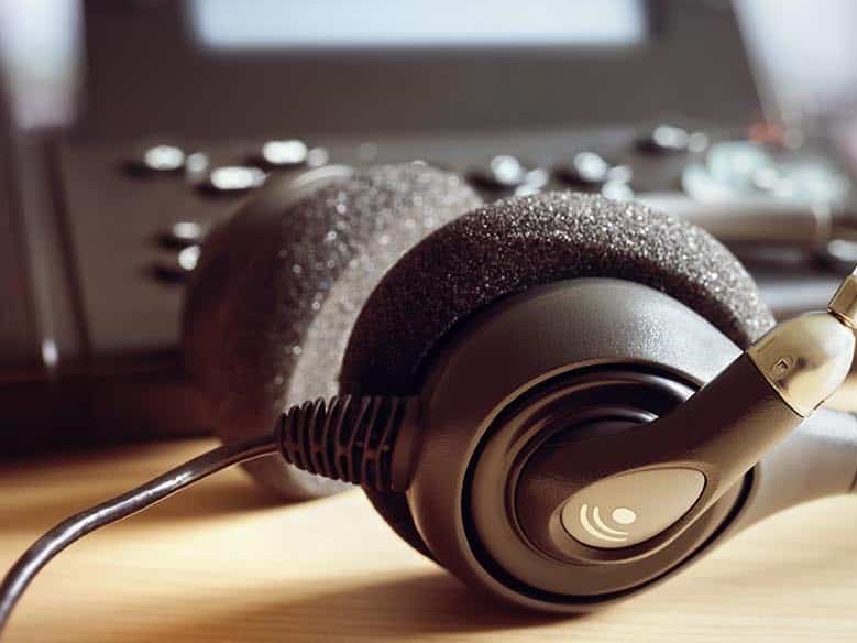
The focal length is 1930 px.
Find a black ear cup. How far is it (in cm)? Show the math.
Position in the image: (538, 262)
Opposite edges: (363, 308), (726, 249)
Span in pixels = √((726 − 363)² + (308 − 249)²) = 368 px
Actual span ≈ 5.3 cm
Distance from the camera = focal length × actual span / span in pixels = 1930 × 5.3 / 368 = 27.8 cm
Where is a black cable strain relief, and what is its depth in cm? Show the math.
Position in the image: (347, 438)
Opposite edges: (277, 432), (406, 444)
Span in pixels = √((406 − 277)² + (444 − 432)²) = 130 px
Actual span ≈ 1.8 cm
Distance from the camera = focal length × actual span / span in pixels = 1930 × 1.8 / 130 = 26.7 cm
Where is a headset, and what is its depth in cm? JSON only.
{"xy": [594, 356], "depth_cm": 26.3}
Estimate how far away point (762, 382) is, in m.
0.259
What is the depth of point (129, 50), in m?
0.444
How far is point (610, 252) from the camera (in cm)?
27.5
